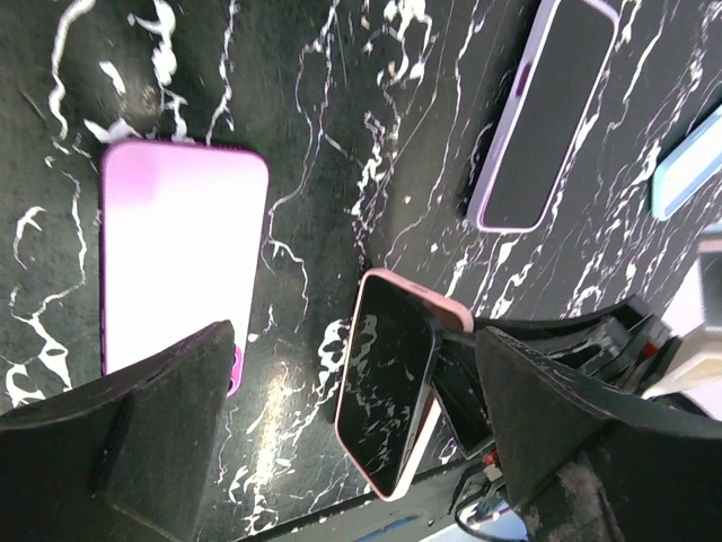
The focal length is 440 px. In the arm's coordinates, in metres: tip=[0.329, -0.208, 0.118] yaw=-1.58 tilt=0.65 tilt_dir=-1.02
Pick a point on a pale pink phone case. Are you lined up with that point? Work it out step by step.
Pale pink phone case: pixel (184, 206)
Where the gripper would land if lowered vertically: (252, 227)
Gap right in the picture ~ -0.029 m
Gap up in the picture ~ 0.018 m
Picture right, in the arm's axes = (cos(yaw), sin(yaw)) = (cos(-1.58), sin(-1.58)) = (-0.009, -1.000)
Picture up, in the arm's axes = (-sin(yaw), cos(yaw)) = (1.000, -0.009)
Move = gap right * picture right + gap up * picture up = -0.029 * (-0.009, -1.000) + 0.018 * (1.000, -0.009) = (0.018, 0.029) m
Target = tip + move = (0.329, -0.208) + (0.018, 0.029) = (0.347, -0.179) m
Distance to move = sqrt(0.018**2 + 0.029**2) = 0.034 m
Lined up (within 0.02 m)? 0.034 >= 0.02, so no
